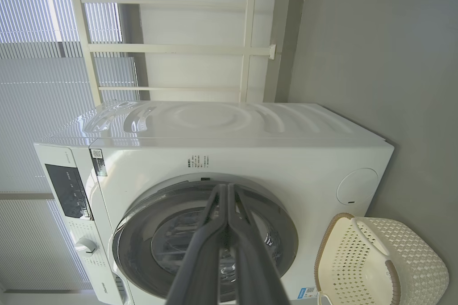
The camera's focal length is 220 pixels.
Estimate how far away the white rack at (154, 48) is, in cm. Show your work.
Real span: about 93.3 cm
Edge pixels: (82, 50), (275, 46)
Apparent span = sqrt((275 - 82)^2 + (50 - 46)^2) = 193 px
Depth = focal length * real span / apparent span = 220 * 93.3 / 193 = 106.4 cm
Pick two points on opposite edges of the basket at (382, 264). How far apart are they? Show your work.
Real span: about 29.9 cm
Edge pixels: (315, 264), (444, 264)
Apparent span = 444 - 315 = 129 px
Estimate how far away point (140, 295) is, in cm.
64.4
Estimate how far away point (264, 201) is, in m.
0.478
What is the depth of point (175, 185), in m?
0.448
